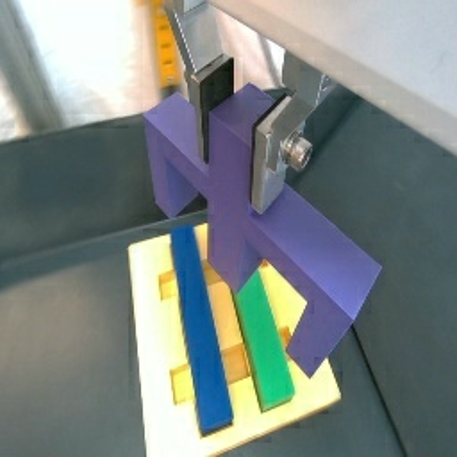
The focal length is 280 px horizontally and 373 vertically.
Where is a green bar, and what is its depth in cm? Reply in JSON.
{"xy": [272, 377], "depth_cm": 31.3}
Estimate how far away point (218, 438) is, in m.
0.309
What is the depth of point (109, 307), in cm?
42.9
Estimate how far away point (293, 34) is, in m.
0.074
